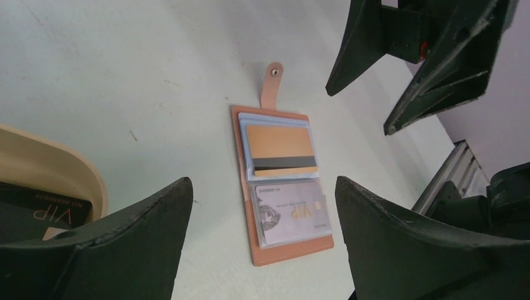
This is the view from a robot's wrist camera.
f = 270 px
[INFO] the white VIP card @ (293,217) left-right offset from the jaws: 3 cm right.
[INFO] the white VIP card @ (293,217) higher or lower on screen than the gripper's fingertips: Lower.
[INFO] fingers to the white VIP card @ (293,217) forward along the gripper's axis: 4 cm.
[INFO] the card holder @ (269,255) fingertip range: 12 cm.
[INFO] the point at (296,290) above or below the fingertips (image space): Below.
